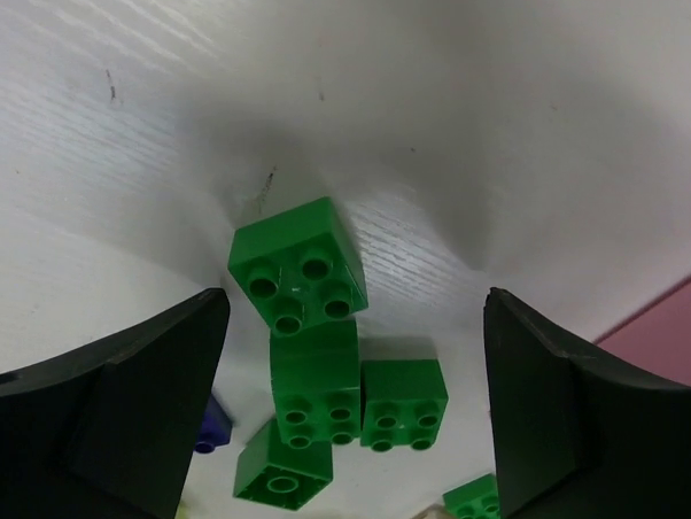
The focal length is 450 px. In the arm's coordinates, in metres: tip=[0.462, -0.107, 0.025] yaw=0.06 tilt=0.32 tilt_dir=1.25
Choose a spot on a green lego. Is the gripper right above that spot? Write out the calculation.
Green lego: at (299, 268)
Spot straight below the gripper: (337, 286)
Error right in the image ≈ -0.012 m
Error up in the image ≈ 0.025 m
Image right, in the arm's axes = (cos(yaw), sin(yaw)) = (cos(0.06), sin(0.06)) = (0.998, 0.060)
Image up, in the arm's axes = (-sin(yaw), cos(yaw)) = (-0.060, 0.998)
Move = error right × image right + error up × image up = -0.012 × (0.998, 0.060) + 0.025 × (-0.060, 0.998) = (-0.013, 0.024) m
New position = tip + move = (0.462, -0.107) + (-0.013, 0.024) = (0.449, -0.083) m
Distance to move = √((-0.013)² + 0.024²) = 0.027 m
Lined up (within 0.02 m)? 0.027 ≥ 0.02, so no
